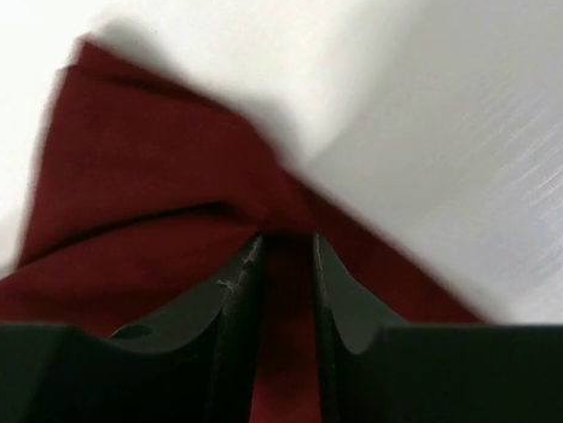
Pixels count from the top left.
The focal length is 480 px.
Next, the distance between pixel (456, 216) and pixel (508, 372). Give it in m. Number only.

0.125

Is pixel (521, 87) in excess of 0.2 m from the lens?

No

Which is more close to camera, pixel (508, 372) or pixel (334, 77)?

pixel (508, 372)

